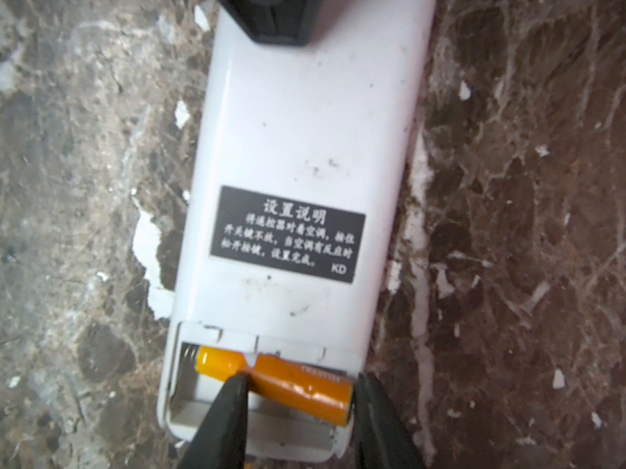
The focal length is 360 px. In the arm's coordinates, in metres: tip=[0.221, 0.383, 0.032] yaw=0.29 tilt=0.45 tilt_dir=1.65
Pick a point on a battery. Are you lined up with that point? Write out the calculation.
Battery: at (303, 387)
Where the gripper would land: (293, 395)
Error right in the picture ≈ 0.002 m
Error up in the picture ≈ 0.004 m
Picture right, in the arm's axes = (cos(yaw), sin(yaw)) = (cos(0.29), sin(0.29)) = (0.958, 0.286)
Picture up, in the arm's axes = (-sin(yaw), cos(yaw)) = (-0.286, 0.958)
Move = error right × picture right + error up × picture up = 0.002 × (0.958, 0.286) + 0.004 × (-0.286, 0.958) = (0.001, 0.004) m
Target = tip + move = (0.221, 0.383) + (0.001, 0.004) = (0.222, 0.387) m
Length of the move = √(0.001² + 0.004²) = 0.004 m
Lined up (within 0.02 m)? 0.004 < 0.02, so yes
